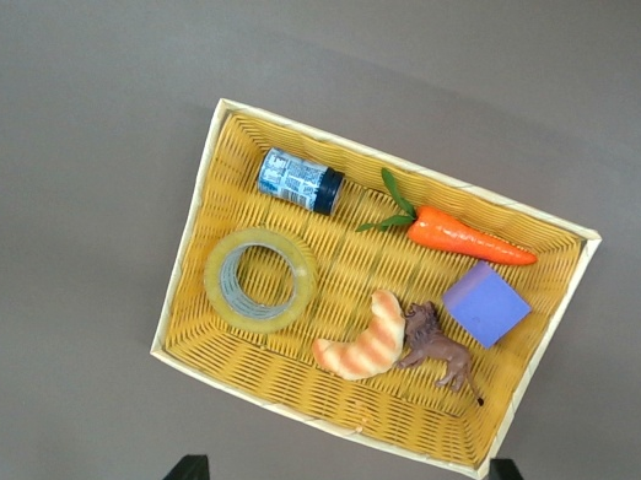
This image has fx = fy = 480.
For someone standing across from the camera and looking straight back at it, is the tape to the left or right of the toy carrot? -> right
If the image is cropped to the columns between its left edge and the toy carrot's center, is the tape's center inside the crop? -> yes
